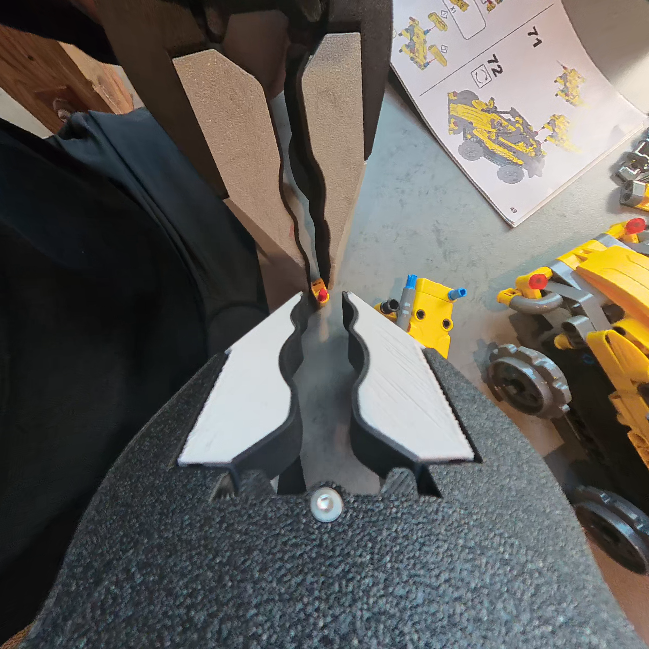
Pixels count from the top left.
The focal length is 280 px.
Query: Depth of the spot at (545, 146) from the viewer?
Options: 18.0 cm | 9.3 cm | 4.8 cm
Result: 18.0 cm
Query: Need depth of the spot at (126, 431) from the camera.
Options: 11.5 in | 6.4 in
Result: 6.4 in
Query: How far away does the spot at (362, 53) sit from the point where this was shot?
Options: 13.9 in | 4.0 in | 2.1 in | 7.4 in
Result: 4.0 in
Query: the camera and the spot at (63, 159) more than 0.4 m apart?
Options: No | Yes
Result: No
